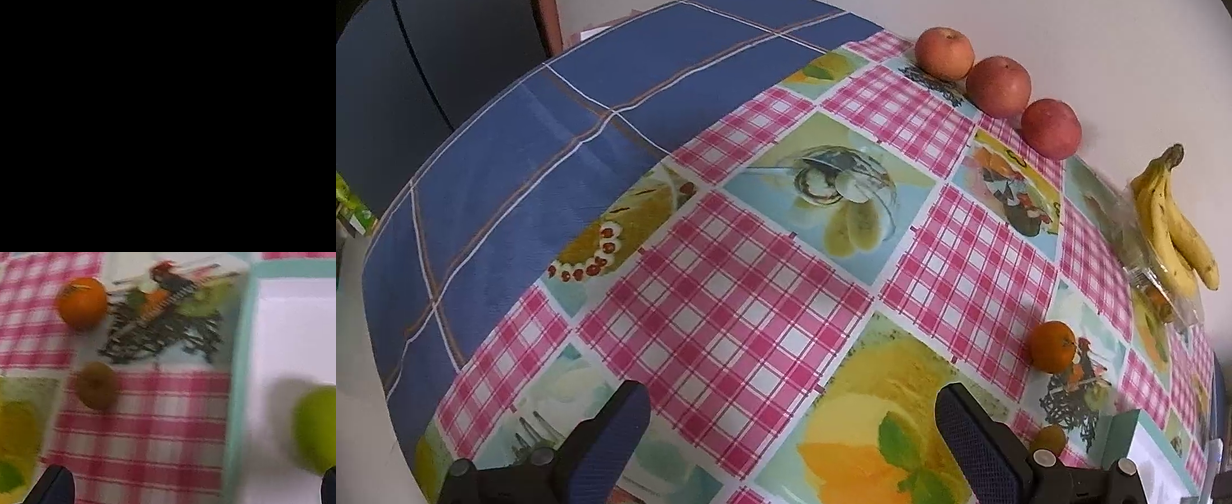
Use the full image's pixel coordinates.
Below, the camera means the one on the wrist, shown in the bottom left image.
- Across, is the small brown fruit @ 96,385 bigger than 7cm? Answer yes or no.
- No.
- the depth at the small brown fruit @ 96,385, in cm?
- ~19.1cm.
